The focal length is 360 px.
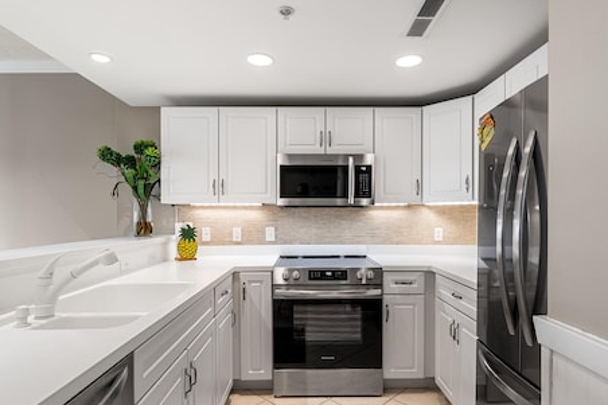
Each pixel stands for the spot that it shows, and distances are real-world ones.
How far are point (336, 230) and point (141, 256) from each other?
1601 millimetres

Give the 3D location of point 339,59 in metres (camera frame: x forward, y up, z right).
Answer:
(2.30, 0.90, 0.23)

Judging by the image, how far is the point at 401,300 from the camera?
2.53 m

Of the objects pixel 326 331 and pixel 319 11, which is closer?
pixel 319 11

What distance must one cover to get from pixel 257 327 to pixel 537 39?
2.51 metres

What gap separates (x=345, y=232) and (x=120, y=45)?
2137 millimetres

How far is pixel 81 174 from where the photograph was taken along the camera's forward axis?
130 inches

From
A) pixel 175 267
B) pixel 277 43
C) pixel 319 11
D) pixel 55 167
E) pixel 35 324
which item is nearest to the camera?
pixel 35 324

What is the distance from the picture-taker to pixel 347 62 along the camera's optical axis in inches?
91.9

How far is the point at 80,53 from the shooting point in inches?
87.9

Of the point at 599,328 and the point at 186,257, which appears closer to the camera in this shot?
the point at 599,328

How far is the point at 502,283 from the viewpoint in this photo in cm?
130

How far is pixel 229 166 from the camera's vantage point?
2.95 metres

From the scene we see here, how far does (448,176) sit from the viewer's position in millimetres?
2766

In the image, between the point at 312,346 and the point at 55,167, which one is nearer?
the point at 312,346

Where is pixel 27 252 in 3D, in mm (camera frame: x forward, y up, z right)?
(1678, -237, -1287)

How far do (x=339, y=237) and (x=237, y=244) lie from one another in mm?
921

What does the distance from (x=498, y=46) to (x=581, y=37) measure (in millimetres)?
1532

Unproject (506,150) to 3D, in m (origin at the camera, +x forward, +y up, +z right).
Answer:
(1.37, 0.20, 0.78)

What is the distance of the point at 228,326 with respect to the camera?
2368 mm

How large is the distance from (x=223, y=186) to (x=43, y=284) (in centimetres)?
172

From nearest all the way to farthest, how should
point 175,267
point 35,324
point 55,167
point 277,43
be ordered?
point 35,324, point 277,43, point 175,267, point 55,167

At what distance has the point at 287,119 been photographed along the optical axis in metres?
2.96
